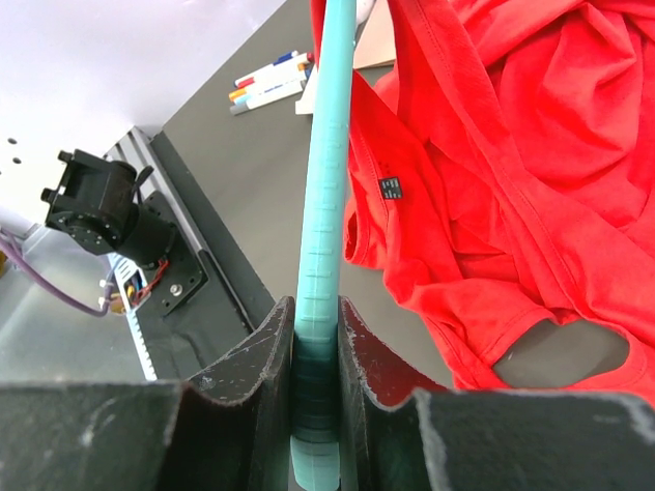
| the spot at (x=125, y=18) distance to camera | 0.616 metres |
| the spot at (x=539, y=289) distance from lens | 0.273 metres |
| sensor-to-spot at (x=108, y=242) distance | 0.428 metres |
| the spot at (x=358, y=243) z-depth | 0.349 metres |
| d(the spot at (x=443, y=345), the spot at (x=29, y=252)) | 0.733 metres |
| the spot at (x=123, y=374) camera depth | 0.459 metres |
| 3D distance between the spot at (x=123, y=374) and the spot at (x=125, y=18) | 0.524 metres |
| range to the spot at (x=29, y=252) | 0.703 metres |
